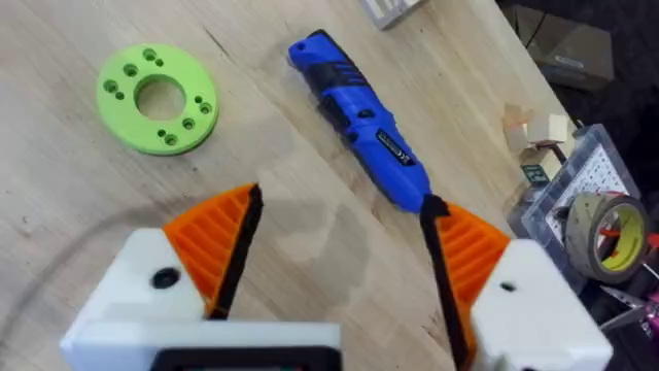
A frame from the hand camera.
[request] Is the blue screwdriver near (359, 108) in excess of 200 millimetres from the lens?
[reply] yes
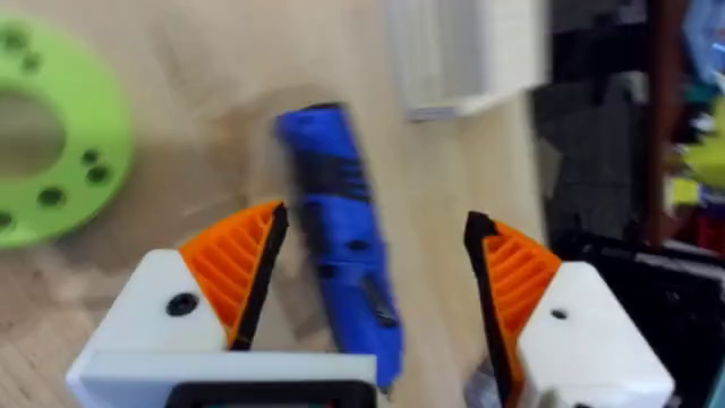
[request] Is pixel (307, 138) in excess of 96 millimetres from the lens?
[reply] yes
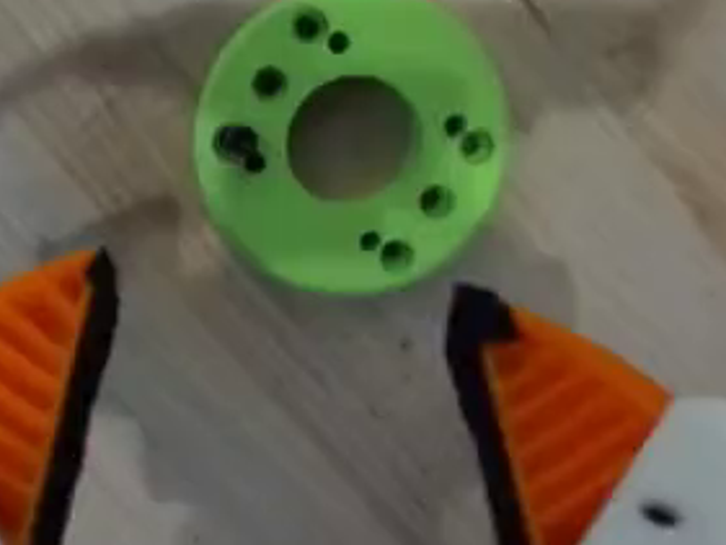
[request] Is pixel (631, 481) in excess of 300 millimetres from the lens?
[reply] no
